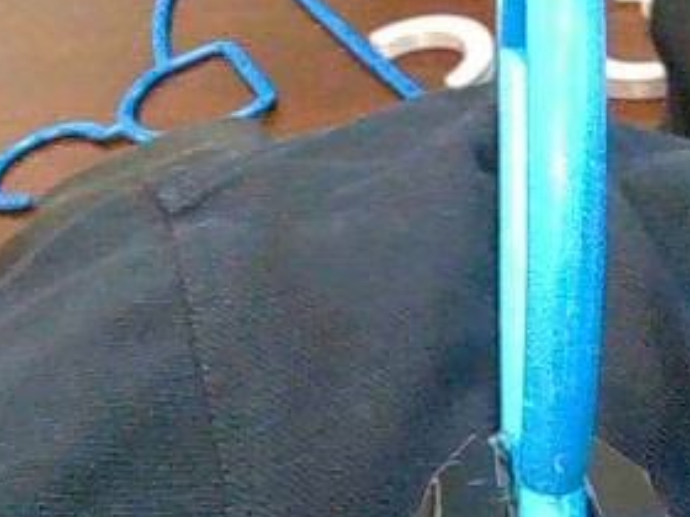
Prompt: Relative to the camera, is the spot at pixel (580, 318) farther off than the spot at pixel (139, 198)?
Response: no

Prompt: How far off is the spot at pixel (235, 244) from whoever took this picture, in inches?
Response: 6.4 inches

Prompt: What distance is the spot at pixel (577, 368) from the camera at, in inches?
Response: 3.2 inches

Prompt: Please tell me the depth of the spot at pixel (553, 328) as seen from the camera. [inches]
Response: 3.2 inches

